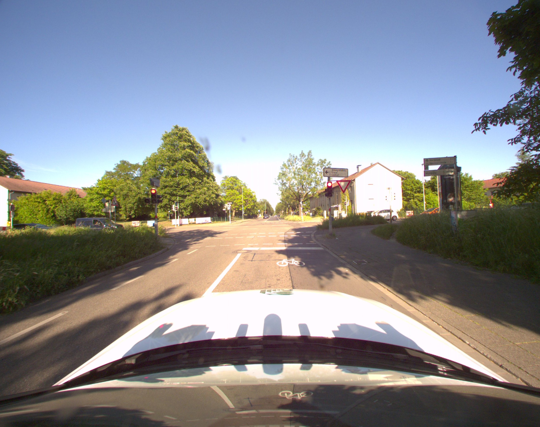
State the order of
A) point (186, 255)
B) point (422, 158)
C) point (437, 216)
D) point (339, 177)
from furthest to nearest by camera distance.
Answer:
point (339, 177)
point (437, 216)
point (186, 255)
point (422, 158)

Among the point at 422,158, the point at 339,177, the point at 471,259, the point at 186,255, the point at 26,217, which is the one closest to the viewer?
the point at 471,259

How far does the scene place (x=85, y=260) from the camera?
5454 mm

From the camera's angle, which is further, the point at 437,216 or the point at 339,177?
the point at 339,177

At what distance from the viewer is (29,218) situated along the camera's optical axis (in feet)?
104

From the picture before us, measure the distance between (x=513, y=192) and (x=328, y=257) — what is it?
718cm

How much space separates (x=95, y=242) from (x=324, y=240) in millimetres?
9610

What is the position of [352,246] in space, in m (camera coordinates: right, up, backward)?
(3.21, -1.38, -8.22)

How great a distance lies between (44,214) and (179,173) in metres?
22.4

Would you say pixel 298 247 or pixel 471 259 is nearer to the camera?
pixel 471 259

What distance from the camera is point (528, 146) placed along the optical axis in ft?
22.9

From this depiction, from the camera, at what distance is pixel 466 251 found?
536cm

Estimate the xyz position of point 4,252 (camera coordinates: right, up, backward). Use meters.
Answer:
(-7.40, -1.08, -5.54)

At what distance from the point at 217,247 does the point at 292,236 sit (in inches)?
197

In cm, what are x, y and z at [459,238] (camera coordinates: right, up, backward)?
(532, -73, -580)

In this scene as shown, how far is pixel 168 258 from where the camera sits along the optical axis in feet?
25.1

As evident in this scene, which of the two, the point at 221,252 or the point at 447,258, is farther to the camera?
the point at 221,252

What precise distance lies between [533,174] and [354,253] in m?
6.01

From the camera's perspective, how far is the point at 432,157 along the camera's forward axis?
6833mm

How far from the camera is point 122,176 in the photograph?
4816 cm

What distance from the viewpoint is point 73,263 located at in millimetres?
5188

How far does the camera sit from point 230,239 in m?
12.2

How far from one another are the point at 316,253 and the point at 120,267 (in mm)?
6489
